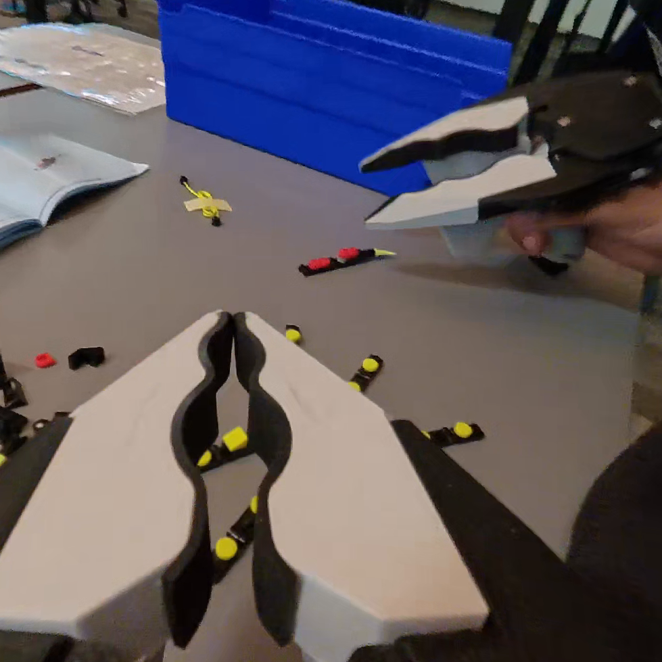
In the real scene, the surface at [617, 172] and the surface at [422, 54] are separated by 36.9 centimetres, point to point.
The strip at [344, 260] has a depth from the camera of 38.7 centimetres.
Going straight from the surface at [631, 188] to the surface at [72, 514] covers 35.7 centimetres.
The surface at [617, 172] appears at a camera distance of 31.5 centimetres.
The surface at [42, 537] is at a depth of 6.6 centimetres.
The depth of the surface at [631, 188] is 34.7 centimetres.
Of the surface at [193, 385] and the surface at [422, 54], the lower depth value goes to the surface at [193, 385].
